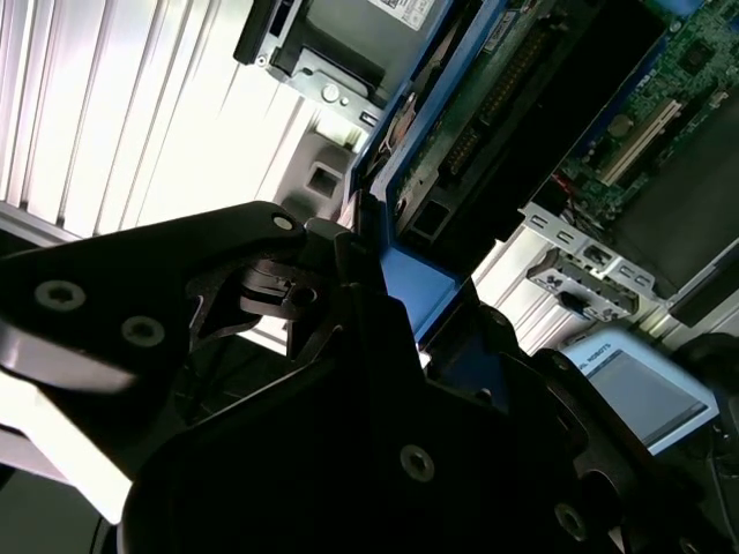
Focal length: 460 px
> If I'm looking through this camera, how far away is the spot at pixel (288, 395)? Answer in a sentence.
The range from the camera to the spot at pixel (288, 395) is 7.6 centimetres.
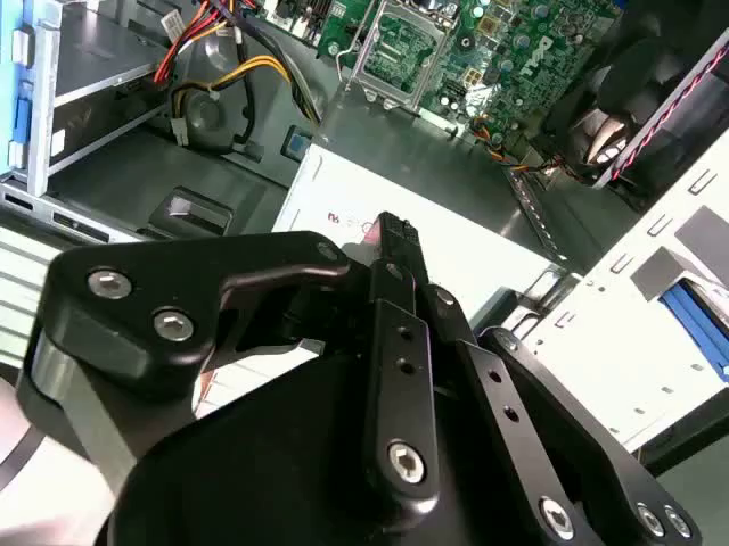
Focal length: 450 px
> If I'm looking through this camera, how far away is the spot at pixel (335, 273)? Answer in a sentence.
The range from the camera to the spot at pixel (335, 273) is 10.9 centimetres.
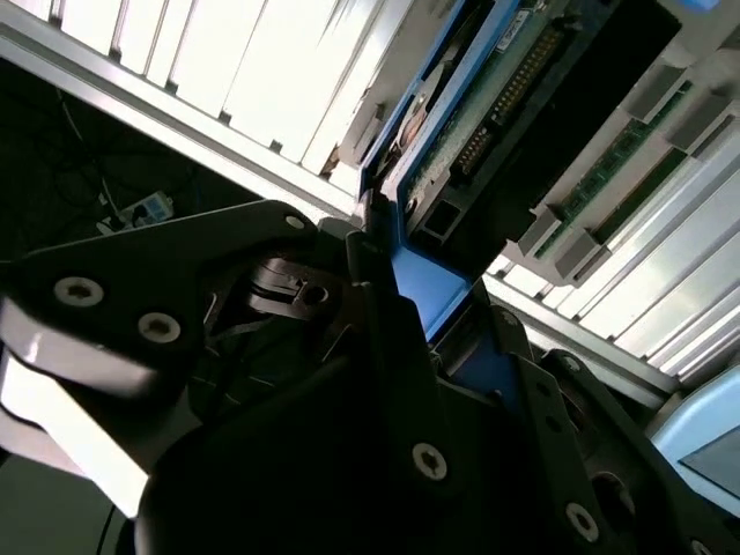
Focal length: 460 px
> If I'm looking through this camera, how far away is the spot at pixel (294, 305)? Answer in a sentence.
The range from the camera to the spot at pixel (294, 305) is 10.8 centimetres.
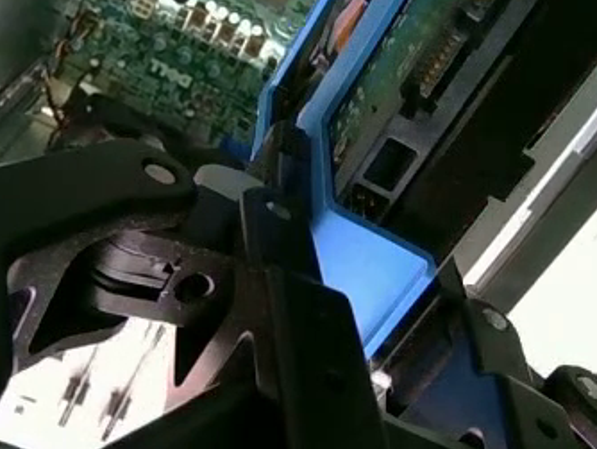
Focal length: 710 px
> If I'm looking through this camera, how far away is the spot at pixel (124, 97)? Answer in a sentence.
The range from the camera to the spot at pixel (124, 97) is 44.0 centimetres.
